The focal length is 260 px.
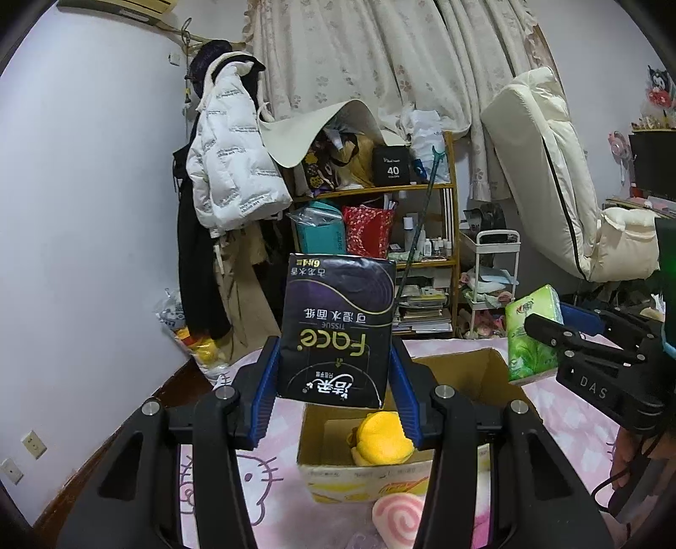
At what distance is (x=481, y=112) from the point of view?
0.89 metres

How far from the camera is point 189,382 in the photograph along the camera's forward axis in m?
1.08

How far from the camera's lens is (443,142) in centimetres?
89.7

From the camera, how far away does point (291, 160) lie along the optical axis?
2.608 feet

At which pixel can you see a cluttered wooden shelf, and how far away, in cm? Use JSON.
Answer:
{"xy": [380, 236], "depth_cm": 104.8}

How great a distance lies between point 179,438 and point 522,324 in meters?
0.24

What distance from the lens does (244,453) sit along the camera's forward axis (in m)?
0.30

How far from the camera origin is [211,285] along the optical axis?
0.96 meters

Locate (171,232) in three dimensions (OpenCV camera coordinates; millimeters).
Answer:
(-764, -198, 1045)

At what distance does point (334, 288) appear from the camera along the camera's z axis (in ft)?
0.34

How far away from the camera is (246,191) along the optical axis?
0.72 meters

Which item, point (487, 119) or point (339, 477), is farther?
point (487, 119)

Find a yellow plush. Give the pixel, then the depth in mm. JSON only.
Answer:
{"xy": [382, 439], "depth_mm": 259}

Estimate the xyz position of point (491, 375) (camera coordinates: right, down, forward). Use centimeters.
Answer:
(21.4, 13.6, 28.8)

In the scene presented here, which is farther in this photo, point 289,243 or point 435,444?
point 289,243

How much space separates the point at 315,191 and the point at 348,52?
0.87 meters

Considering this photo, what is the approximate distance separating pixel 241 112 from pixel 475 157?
103.2 cm

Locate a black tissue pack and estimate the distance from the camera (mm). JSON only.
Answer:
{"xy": [338, 331], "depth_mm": 101}

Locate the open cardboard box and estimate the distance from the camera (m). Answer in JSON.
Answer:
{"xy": [448, 371], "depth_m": 0.305}

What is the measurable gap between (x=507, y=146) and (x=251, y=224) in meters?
1.15

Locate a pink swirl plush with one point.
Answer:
(399,517)

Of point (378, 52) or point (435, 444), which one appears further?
point (378, 52)
